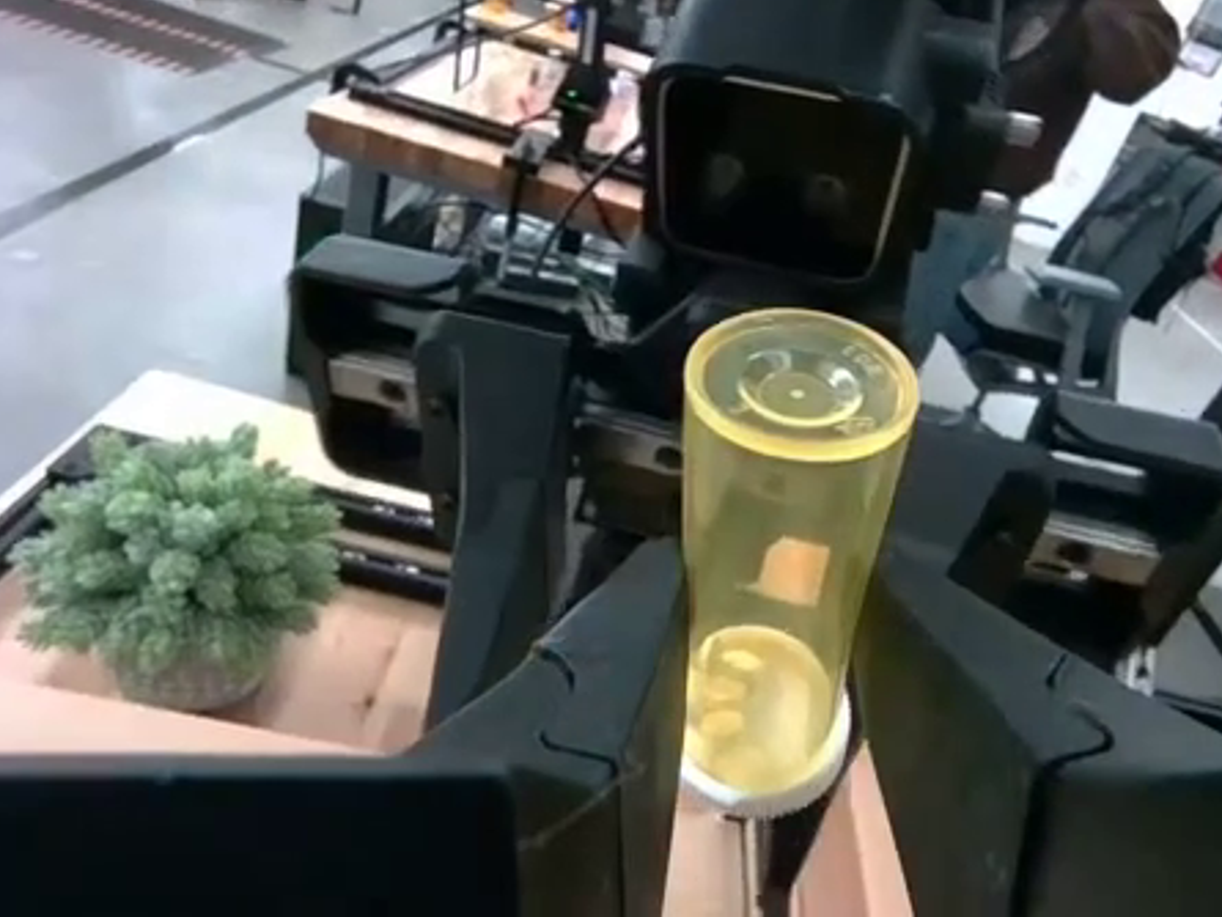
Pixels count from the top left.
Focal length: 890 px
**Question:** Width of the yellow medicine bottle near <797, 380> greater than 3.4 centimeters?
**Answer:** no

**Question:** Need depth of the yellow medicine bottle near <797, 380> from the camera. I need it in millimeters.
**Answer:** 90 millimeters

